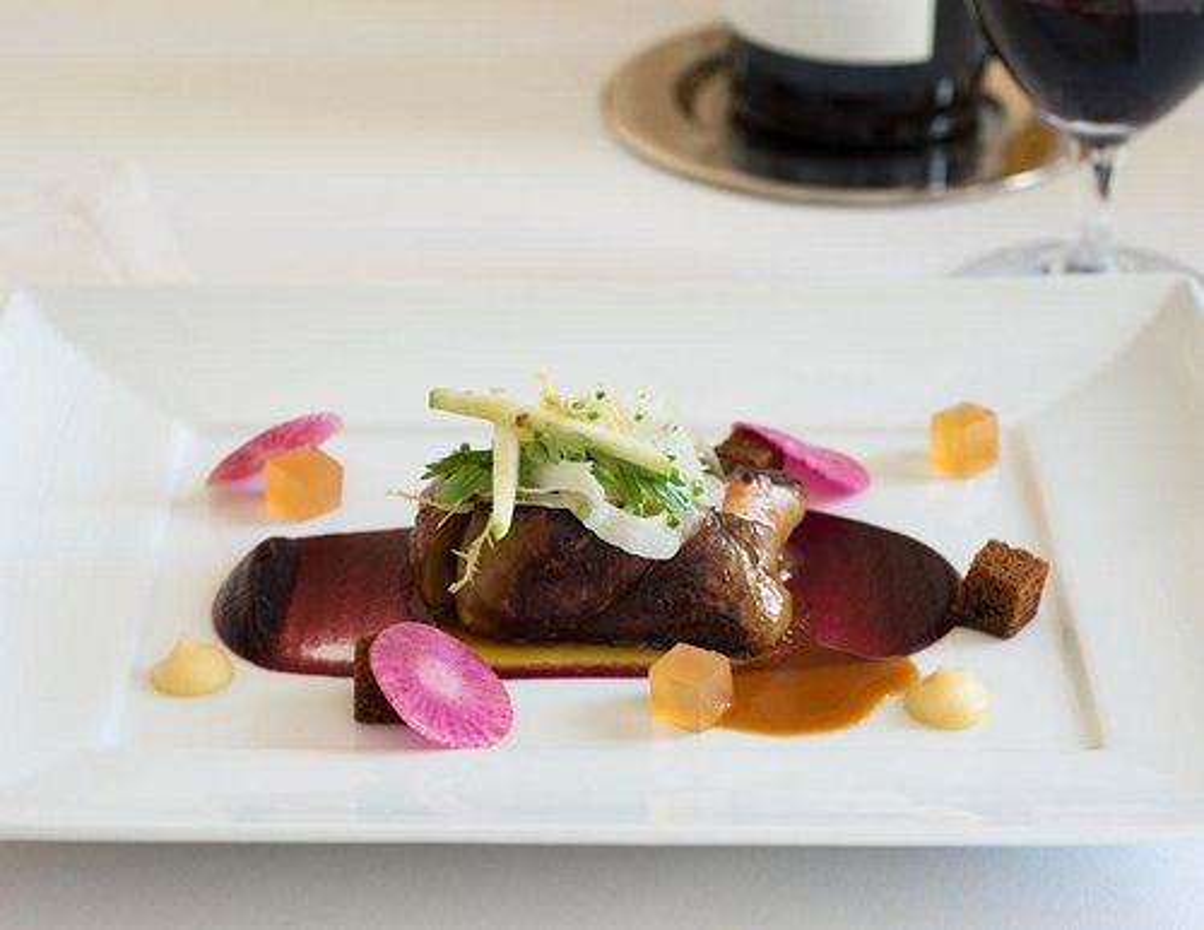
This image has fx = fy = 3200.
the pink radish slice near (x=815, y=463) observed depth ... 786mm.
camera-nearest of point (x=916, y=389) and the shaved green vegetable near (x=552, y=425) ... The shaved green vegetable near (x=552, y=425).
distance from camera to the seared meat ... 721mm.
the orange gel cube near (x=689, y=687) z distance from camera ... 684mm.
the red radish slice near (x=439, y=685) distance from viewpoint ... 687mm.
